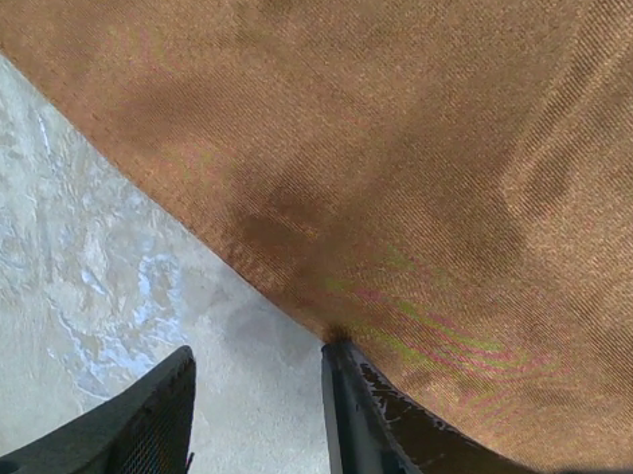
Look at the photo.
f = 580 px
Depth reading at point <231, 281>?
5.9 inches

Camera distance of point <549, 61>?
4.3 inches

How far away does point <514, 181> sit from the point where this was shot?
4.7 inches

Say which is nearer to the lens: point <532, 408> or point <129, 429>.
Point <129, 429>

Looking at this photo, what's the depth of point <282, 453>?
6.9 inches

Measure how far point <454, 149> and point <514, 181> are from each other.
0.5 inches

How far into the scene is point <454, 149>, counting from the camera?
4.8 inches

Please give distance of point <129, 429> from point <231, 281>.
2.5 inches

